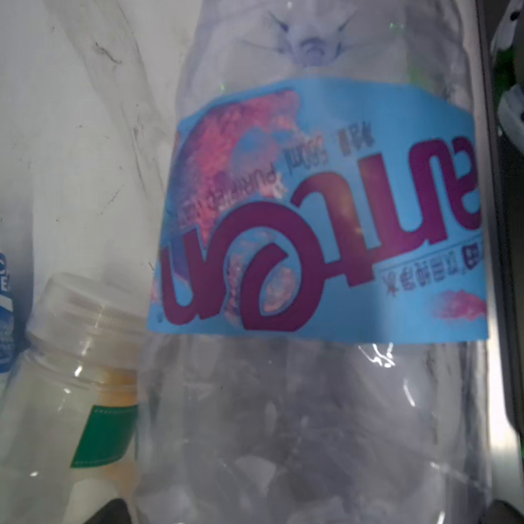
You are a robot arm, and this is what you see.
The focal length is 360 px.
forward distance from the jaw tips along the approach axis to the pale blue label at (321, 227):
2cm
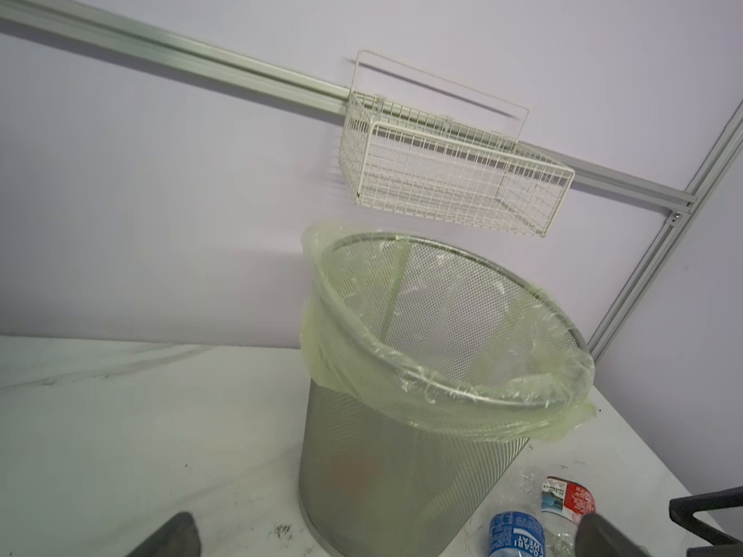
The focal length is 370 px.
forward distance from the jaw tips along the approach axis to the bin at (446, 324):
38cm
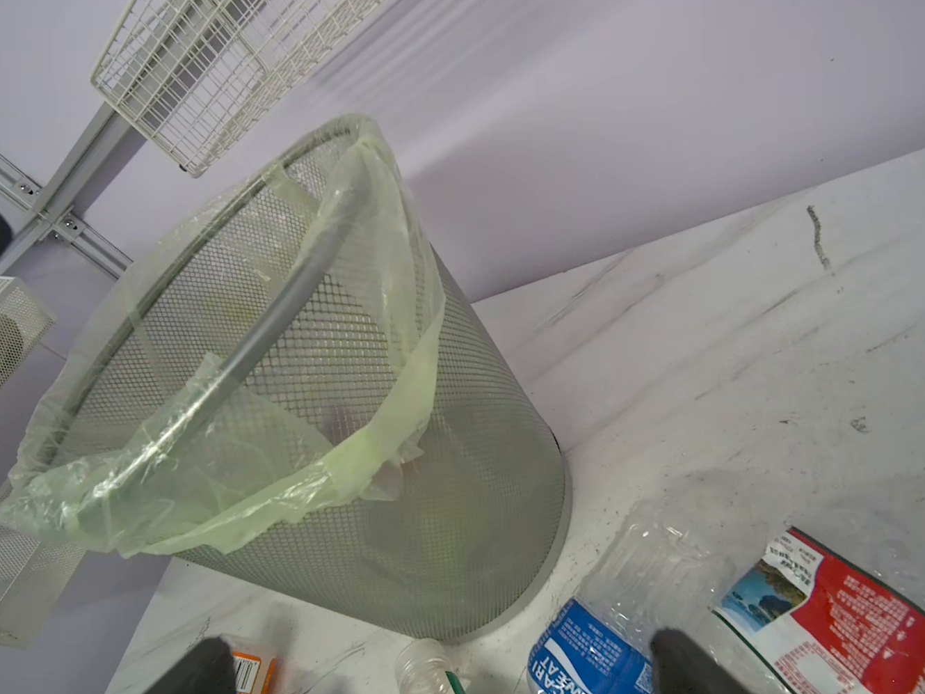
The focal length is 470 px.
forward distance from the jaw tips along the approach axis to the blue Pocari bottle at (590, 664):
10cm
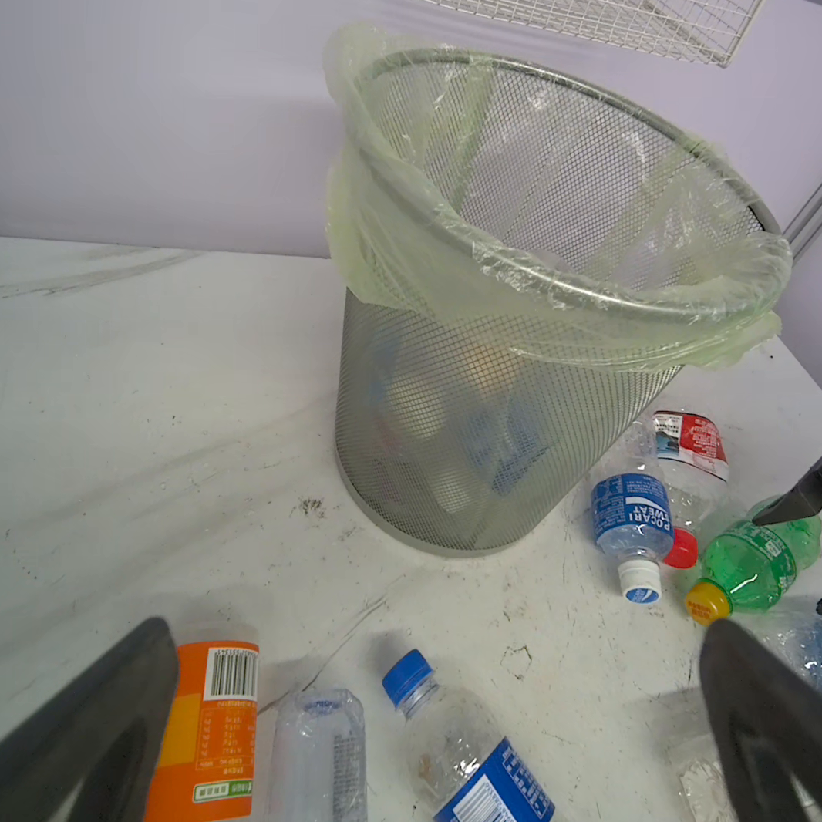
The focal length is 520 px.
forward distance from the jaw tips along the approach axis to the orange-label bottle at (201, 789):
7cm
